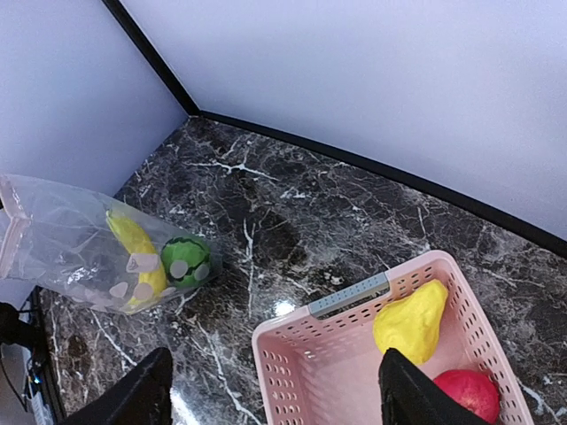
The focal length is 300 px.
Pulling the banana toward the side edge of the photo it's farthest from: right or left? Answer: right
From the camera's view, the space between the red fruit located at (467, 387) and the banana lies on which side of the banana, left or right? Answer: right
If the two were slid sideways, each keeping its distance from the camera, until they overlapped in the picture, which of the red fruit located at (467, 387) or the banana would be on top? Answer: the red fruit
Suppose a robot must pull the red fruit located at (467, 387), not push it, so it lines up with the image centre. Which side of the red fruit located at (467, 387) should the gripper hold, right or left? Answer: left
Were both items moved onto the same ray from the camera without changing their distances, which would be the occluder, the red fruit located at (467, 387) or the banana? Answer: the red fruit
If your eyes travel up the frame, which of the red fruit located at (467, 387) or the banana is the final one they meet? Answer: the banana
